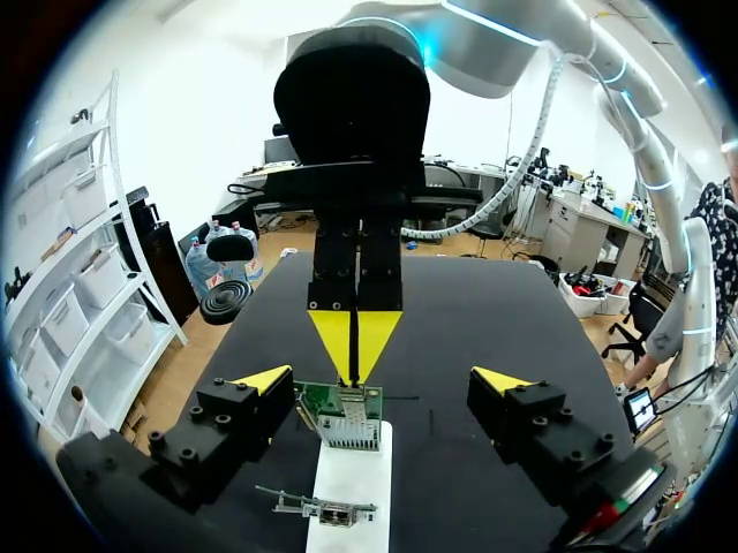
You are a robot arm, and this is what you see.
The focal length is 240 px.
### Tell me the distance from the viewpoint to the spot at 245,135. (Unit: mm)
~2142 millimetres

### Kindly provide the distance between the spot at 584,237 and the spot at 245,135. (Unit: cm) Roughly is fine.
~352 centimetres

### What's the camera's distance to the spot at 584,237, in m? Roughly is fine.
~1.34 metres

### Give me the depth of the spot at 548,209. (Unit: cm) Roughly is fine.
~165 centimetres

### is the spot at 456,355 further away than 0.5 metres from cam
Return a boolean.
False

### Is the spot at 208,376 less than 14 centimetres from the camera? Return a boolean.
False

